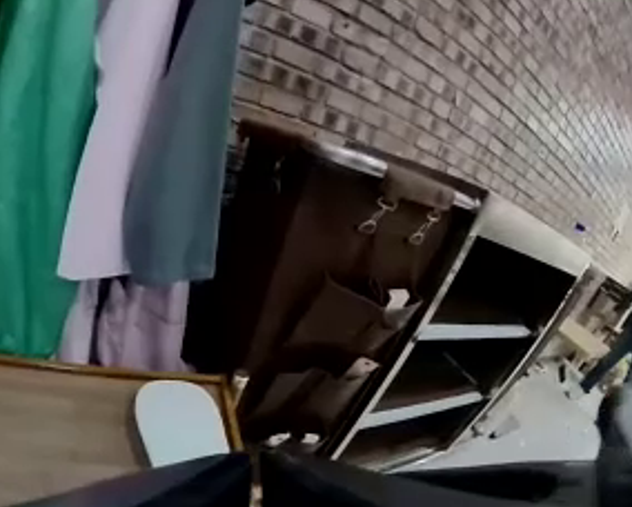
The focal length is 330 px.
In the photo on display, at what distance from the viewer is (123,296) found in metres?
0.506

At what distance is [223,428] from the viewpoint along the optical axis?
426mm

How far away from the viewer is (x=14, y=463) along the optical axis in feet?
0.790

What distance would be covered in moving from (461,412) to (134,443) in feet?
4.164

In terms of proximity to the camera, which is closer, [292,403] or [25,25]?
[25,25]

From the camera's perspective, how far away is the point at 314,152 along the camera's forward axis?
0.447 m

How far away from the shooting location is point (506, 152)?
1.346 metres

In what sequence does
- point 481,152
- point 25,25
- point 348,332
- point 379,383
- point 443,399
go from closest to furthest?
point 25,25 → point 348,332 → point 379,383 → point 443,399 → point 481,152

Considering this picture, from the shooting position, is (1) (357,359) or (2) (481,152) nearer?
(1) (357,359)

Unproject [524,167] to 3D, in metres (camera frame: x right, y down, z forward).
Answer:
(0.948, -0.400, 1.456)

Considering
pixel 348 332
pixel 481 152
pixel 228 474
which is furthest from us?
pixel 481 152

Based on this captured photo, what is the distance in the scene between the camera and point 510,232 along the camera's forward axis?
2.083ft

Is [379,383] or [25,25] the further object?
[379,383]

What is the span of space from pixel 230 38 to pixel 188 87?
7.0cm

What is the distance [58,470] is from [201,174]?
391mm

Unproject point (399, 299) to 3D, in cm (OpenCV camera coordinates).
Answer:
(13.1, 6.9, 52.4)

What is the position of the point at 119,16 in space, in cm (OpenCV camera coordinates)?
(-19.6, -26.2, 28.6)

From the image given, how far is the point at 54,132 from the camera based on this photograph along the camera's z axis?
29.3cm

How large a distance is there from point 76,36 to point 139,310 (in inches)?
16.35

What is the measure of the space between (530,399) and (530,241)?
2.339 meters

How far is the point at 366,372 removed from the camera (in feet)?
2.106

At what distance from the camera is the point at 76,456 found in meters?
0.290

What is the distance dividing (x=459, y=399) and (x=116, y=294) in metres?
1.098
